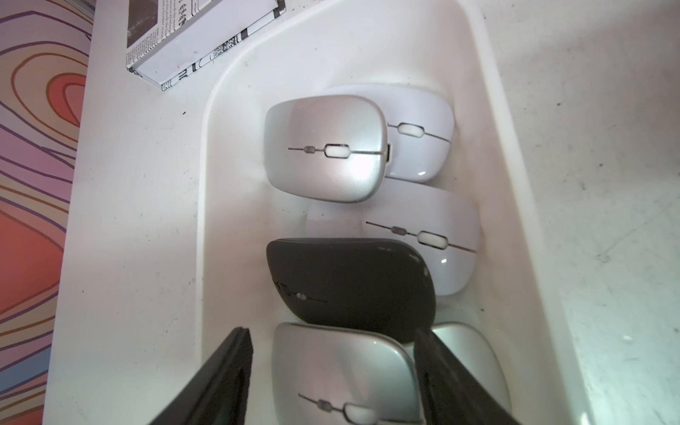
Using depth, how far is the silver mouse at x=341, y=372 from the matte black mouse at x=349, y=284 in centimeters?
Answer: 4 centimetres
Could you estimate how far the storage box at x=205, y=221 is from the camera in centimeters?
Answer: 14 centimetres
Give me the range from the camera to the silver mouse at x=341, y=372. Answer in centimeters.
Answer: 11 centimetres
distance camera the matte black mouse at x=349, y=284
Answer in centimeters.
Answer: 12 centimetres
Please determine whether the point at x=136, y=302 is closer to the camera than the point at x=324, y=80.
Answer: no
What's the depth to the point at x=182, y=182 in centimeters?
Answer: 25 centimetres
